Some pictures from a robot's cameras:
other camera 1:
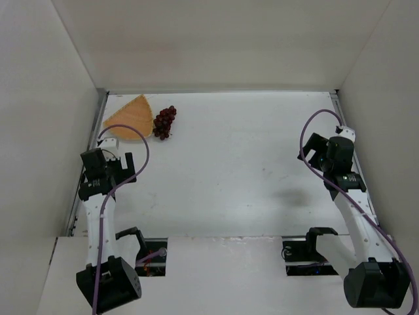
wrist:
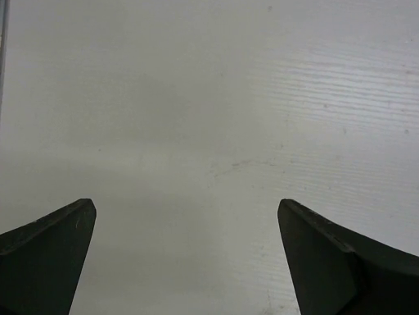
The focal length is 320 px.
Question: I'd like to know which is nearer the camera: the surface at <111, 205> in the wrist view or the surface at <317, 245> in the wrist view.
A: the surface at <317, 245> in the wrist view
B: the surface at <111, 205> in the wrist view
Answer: A

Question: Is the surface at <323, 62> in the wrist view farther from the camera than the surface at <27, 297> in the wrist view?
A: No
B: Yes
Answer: B

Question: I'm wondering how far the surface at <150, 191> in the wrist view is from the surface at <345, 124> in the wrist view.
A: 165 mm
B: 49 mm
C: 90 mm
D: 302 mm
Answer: A

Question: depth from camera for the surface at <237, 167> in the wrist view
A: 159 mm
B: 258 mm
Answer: B

